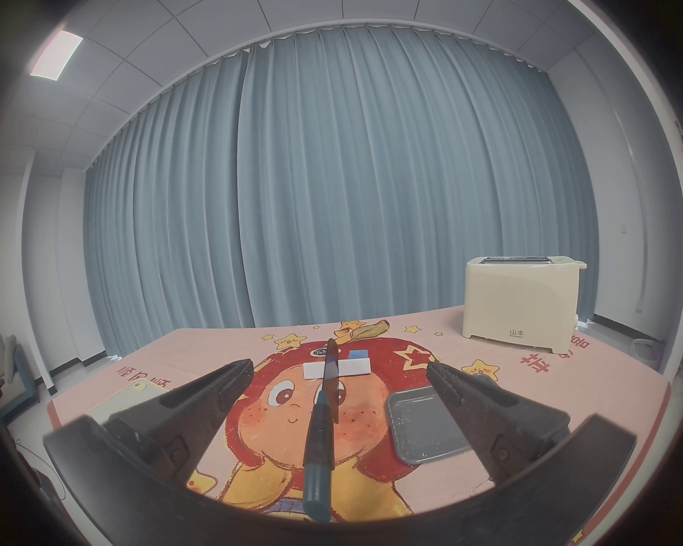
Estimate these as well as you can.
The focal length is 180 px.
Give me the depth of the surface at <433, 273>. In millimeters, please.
1008
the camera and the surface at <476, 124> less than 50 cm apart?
Nope
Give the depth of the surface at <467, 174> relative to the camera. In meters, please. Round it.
0.91
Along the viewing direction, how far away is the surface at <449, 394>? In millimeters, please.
72
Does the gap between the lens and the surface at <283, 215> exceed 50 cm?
Yep
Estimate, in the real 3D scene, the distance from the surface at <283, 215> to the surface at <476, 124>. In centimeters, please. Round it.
140
